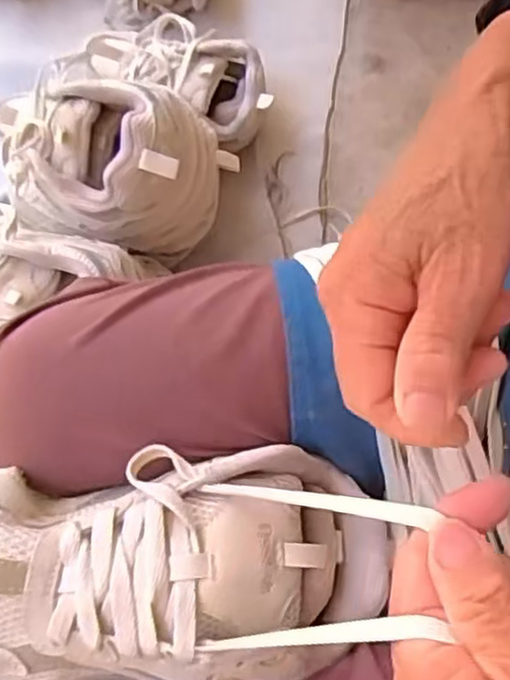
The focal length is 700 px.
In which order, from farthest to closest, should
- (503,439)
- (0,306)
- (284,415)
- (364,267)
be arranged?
(0,306)
(284,415)
(503,439)
(364,267)

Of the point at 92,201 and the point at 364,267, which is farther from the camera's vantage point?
the point at 92,201

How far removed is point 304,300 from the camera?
1.173ft

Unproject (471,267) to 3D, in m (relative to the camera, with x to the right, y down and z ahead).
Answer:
(0.071, -0.023, 0.221)

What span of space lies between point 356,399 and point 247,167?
0.676m

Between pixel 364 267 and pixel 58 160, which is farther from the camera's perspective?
pixel 58 160

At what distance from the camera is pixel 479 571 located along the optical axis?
0.206 m

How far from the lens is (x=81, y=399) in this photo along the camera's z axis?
331 mm

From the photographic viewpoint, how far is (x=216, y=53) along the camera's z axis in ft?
2.661

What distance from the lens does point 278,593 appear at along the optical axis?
0.305 meters

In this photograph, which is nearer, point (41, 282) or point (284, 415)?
point (284, 415)

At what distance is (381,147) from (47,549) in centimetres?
72.1

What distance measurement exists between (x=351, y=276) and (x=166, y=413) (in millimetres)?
134

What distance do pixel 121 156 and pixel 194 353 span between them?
280 mm

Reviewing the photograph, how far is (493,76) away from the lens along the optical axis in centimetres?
23.6

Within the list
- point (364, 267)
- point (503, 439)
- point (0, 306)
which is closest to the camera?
point (364, 267)

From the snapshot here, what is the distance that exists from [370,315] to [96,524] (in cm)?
15.4

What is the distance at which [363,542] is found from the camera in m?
0.352

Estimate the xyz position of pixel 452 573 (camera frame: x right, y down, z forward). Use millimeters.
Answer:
(62, 73, 210)

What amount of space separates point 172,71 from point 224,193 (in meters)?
0.143

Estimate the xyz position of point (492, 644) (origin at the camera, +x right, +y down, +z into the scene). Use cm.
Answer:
(6.9, 8.9, 19.1)

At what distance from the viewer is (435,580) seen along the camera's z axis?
214 millimetres

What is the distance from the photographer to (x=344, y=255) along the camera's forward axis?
0.782 feet
